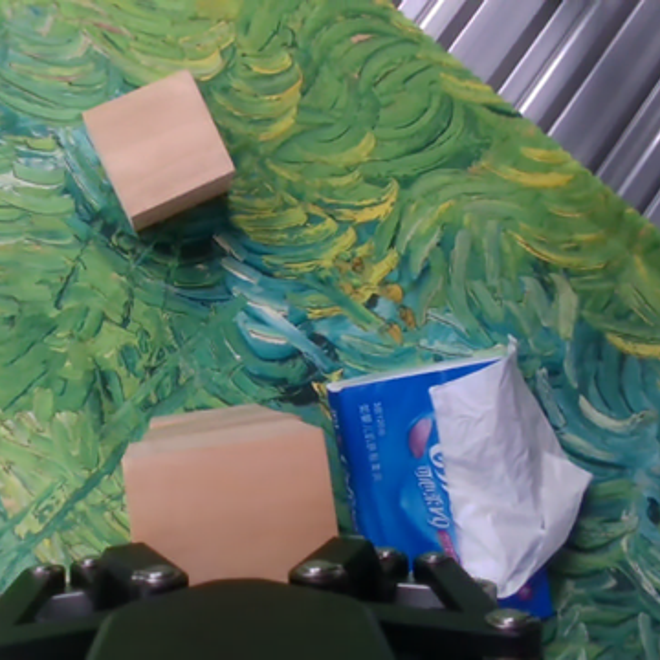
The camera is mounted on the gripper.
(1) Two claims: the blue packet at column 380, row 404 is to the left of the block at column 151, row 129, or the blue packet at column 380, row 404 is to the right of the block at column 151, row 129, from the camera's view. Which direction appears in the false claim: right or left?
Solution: Left
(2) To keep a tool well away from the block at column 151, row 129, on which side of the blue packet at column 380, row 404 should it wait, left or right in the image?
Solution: Right
